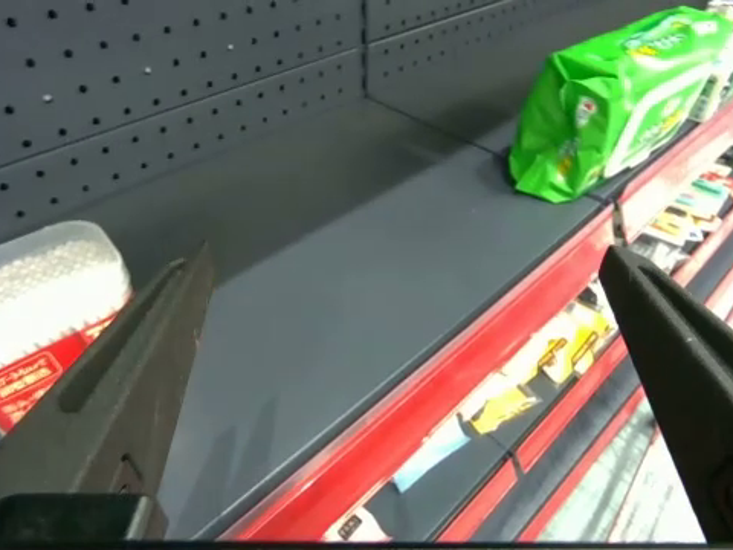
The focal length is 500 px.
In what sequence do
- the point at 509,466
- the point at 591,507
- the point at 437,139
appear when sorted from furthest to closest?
the point at 591,507 → the point at 509,466 → the point at 437,139

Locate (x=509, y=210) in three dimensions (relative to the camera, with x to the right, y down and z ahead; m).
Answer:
(0.115, -0.052, 0.403)

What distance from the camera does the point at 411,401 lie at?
290mm

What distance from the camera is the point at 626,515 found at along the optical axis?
1.06 meters

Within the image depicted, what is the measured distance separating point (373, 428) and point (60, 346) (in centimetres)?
16.1

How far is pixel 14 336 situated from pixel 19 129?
0.22 m

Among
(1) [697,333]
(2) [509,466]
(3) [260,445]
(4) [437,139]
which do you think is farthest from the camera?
(2) [509,466]

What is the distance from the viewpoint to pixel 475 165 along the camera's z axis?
17.89 inches

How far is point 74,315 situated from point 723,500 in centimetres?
25.0

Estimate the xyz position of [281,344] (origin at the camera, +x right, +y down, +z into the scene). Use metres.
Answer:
(-0.053, 0.043, 0.310)

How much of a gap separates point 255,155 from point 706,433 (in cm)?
44.7

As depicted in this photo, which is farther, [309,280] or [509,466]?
[509,466]

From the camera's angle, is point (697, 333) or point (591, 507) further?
point (591, 507)

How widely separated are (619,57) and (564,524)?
1009mm

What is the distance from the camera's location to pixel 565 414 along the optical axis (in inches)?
29.48

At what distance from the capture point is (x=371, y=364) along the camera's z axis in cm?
29.6

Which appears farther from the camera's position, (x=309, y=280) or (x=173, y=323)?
(x=309, y=280)

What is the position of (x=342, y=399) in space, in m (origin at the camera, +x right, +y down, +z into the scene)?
(-0.013, 0.070, 0.279)

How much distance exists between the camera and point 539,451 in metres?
0.72

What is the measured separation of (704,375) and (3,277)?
279 mm

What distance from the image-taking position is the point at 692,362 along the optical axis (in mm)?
90

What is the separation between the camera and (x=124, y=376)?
85mm

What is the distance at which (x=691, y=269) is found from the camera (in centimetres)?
92.8
